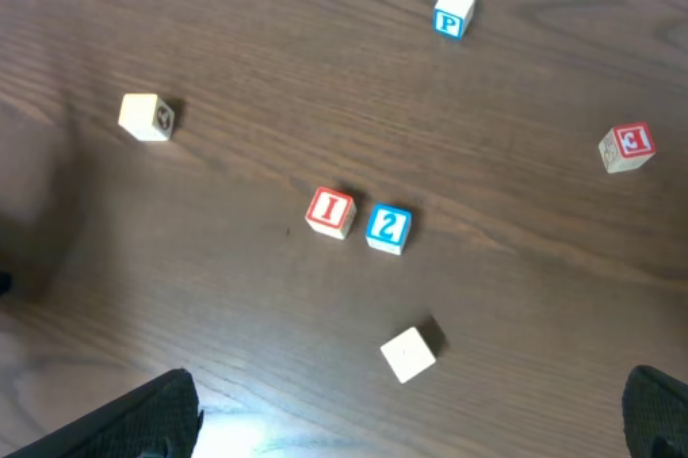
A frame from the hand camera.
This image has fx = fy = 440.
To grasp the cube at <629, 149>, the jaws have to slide right.
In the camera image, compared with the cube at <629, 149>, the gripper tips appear lower.
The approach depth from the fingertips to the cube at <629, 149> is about 0.290 m.
